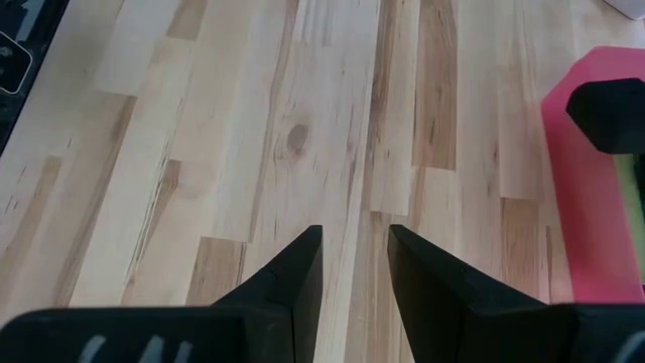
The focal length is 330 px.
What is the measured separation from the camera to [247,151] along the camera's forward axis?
300 millimetres

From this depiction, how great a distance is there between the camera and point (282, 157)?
0.301 metres

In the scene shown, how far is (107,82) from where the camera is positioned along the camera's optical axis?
306mm

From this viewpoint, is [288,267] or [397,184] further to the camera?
[397,184]

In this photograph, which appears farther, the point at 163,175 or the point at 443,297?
the point at 163,175

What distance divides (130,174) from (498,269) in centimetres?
33.5

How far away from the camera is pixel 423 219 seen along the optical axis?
29.7 centimetres

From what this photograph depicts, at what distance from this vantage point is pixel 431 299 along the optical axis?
0.235 ft

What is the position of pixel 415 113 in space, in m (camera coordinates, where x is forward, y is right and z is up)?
(0.326, 0.089, 0.069)

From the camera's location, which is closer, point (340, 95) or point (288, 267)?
point (288, 267)

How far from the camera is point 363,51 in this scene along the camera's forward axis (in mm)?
341

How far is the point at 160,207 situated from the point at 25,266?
10.9cm

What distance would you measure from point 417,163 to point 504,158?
0.089 metres

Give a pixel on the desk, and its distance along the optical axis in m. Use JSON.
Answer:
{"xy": [202, 131], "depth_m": 0.301}

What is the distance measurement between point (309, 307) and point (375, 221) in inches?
8.73

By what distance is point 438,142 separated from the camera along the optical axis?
1.048ft

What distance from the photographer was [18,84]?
28.4cm

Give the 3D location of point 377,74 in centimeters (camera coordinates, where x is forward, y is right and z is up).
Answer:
(33.4, 5.3, 11.1)
